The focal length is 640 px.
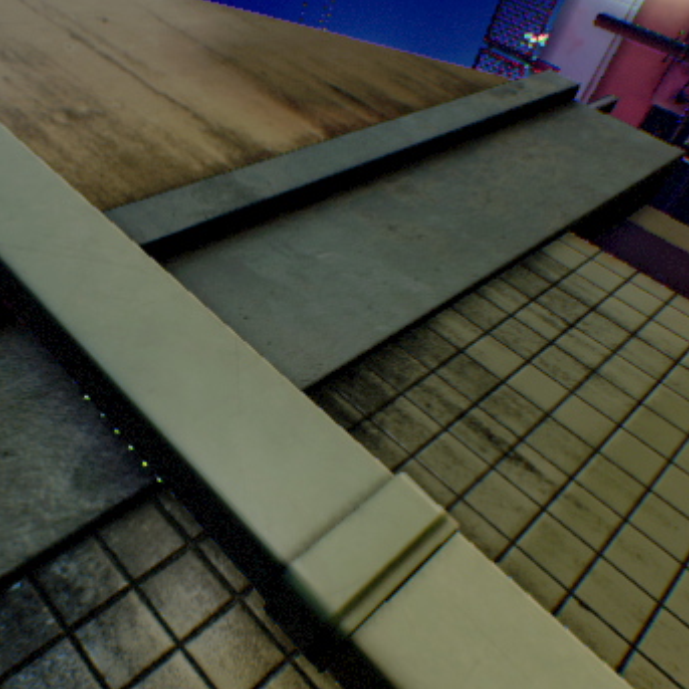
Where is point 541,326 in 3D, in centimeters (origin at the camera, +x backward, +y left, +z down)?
(-207, -57, -5)

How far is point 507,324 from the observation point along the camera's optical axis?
203cm

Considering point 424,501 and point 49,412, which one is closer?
point 424,501

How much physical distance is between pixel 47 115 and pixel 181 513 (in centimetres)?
172

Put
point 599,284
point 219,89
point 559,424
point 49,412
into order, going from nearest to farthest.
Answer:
point 49,412 < point 559,424 < point 599,284 < point 219,89

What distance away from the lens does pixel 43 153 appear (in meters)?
2.06

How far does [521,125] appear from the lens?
310 cm

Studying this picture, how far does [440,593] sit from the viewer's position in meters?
1.04

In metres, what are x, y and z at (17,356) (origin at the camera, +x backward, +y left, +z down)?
(-1.39, 0.76, 0.03)

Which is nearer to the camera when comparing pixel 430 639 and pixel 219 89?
pixel 430 639

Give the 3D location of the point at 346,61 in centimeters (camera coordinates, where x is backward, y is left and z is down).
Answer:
(-331, 1, -143)

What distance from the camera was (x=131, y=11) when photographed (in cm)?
317

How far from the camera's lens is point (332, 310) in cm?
181

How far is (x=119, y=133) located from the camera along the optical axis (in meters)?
2.28

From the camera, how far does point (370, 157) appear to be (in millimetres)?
2358

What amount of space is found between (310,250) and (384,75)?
1696 millimetres

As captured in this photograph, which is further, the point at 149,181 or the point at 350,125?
the point at 350,125

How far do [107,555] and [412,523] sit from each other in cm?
57

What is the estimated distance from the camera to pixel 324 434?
1198mm

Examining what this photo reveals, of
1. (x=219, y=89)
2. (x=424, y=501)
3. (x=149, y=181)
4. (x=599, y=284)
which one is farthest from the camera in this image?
(x=219, y=89)

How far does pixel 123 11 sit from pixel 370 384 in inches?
102

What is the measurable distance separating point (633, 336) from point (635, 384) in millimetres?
231

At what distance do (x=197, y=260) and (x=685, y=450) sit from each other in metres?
1.39
